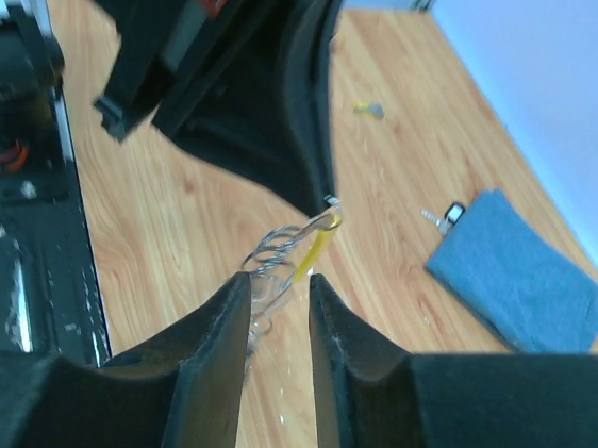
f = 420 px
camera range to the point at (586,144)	66.8 cm.
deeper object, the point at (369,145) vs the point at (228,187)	The point at (369,145).
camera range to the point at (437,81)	76.9 cm.
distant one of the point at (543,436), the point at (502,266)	The point at (502,266).
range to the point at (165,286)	43.0 cm.
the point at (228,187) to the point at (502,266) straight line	39.2 cm.
